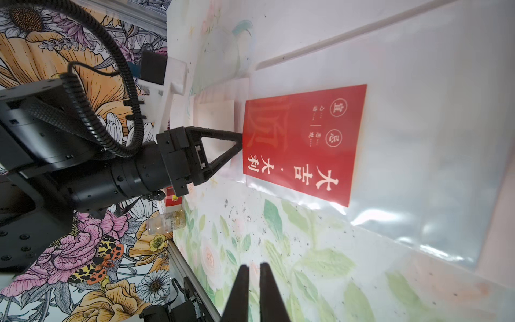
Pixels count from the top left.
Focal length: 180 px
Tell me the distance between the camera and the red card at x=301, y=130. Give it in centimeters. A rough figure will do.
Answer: ~19 centimeters
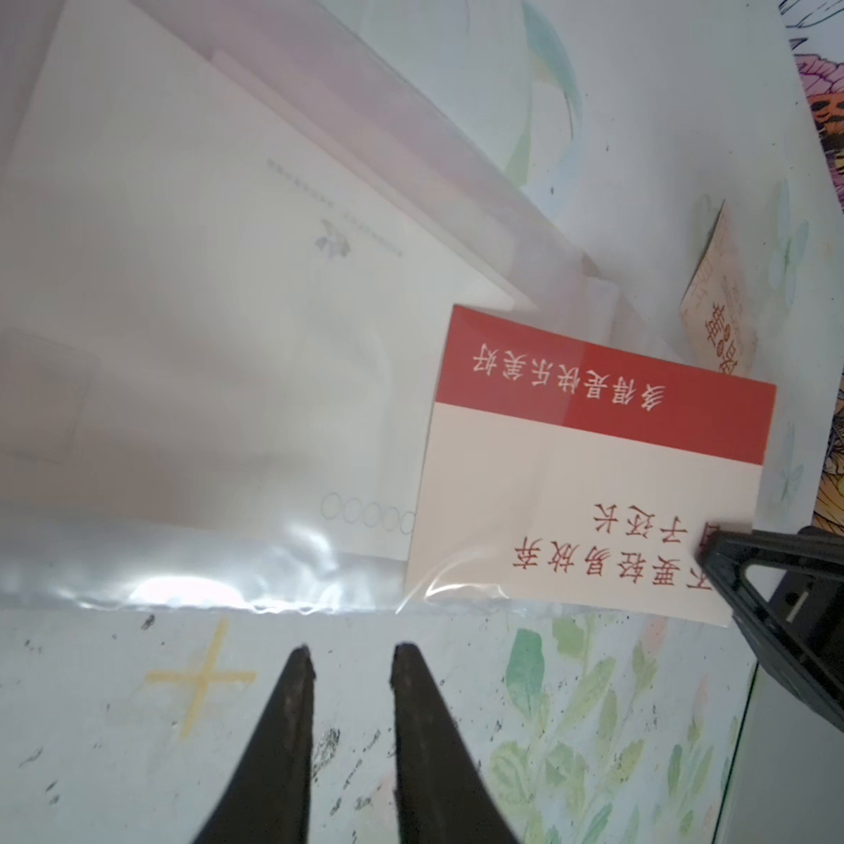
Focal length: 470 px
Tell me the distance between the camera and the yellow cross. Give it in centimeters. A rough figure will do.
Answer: ~13 centimeters
